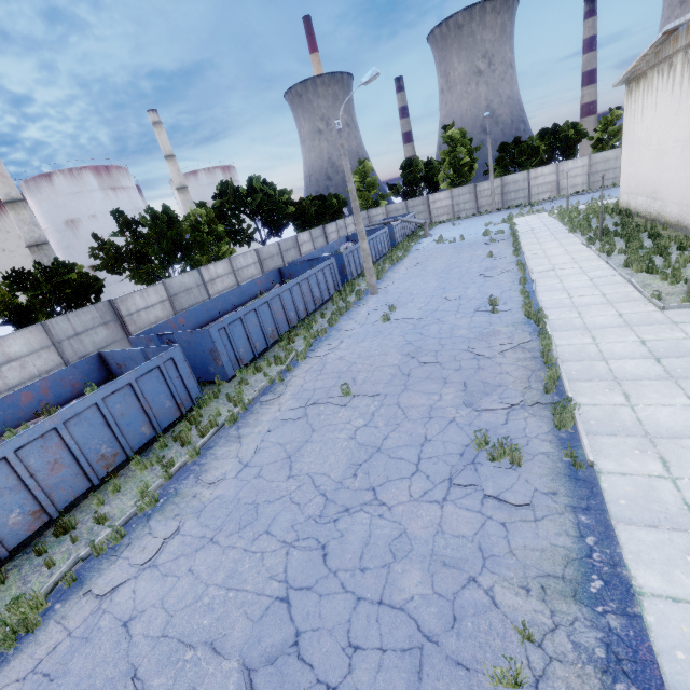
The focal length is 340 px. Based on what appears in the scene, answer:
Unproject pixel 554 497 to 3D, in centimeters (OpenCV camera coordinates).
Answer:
(343, 249, 564)

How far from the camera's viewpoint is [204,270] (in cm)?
2134

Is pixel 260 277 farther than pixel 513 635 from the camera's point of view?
Yes

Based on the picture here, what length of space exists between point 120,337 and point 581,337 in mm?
18726

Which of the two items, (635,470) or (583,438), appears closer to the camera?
(635,470)

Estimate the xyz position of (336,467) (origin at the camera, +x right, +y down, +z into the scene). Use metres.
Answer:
(-0.18, 2.67, 7.53)

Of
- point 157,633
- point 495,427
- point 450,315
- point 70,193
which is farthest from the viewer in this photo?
point 70,193

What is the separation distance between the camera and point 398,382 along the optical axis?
10.2 m

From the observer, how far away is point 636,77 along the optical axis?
20.8 m

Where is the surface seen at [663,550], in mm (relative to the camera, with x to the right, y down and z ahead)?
(4220, 2721, 4570)

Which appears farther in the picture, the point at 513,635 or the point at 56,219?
the point at 56,219

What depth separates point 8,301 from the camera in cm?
1805

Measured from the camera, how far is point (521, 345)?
1049 cm

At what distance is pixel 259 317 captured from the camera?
14.9m

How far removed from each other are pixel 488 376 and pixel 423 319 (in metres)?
5.53

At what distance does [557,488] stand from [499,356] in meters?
5.01

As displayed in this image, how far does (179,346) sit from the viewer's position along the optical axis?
11.2 m

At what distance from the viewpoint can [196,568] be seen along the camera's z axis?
19.8 feet

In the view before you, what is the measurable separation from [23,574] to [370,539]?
7.05 m

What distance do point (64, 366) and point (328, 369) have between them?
11233 mm

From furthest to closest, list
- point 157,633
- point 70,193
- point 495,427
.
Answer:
point 70,193 > point 495,427 > point 157,633

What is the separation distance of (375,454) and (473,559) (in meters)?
2.92

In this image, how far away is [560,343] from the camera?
10062mm
